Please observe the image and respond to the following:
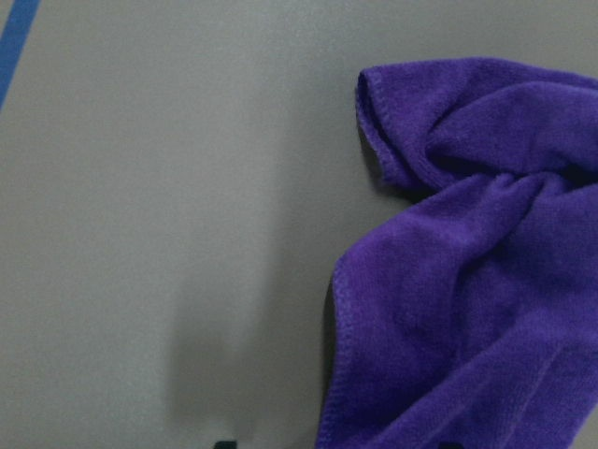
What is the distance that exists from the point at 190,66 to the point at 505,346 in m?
0.165

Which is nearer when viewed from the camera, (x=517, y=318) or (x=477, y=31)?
(x=517, y=318)

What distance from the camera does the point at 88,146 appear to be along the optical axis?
176 mm

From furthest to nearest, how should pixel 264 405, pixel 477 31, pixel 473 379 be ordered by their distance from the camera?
pixel 477 31, pixel 264 405, pixel 473 379

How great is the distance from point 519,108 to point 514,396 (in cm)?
10.8

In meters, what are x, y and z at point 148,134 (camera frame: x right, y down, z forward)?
(-0.063, -0.037, 0.179)

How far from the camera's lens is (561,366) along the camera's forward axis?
0.161 meters

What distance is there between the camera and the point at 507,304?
0.169m

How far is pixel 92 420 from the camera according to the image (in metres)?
0.167

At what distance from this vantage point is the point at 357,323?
158 millimetres

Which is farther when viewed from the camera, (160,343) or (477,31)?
(477,31)

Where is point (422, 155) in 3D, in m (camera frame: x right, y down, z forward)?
(0.049, -0.027, 0.173)

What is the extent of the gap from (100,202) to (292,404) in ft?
0.370

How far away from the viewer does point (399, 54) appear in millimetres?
194

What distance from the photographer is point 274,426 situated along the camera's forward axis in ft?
0.570

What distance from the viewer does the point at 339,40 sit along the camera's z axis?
191 millimetres

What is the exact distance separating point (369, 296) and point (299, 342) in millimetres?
37

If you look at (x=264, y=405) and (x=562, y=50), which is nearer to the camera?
(x=264, y=405)

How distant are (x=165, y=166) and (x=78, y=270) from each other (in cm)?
5.4

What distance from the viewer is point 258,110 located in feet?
0.605

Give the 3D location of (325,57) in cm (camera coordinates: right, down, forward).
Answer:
(1.1, -7.3, 19.0)

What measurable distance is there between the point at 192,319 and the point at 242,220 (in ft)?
0.146

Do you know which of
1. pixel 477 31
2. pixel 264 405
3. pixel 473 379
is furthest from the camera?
pixel 477 31
